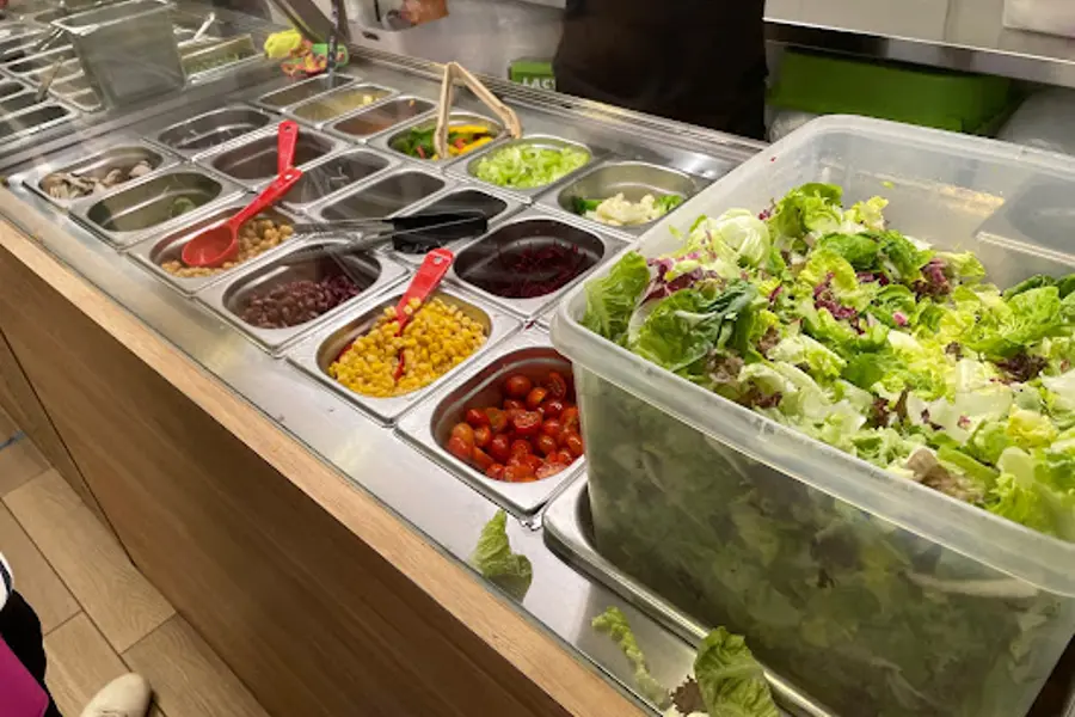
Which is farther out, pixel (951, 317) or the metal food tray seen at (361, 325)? metal food tray seen at (361, 325)
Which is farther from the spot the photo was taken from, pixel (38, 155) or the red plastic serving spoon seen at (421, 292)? pixel (38, 155)
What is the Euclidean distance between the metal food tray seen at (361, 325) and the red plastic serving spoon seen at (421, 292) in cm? 5.6
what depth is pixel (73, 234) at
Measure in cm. 108.4
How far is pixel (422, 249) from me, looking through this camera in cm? 103.6
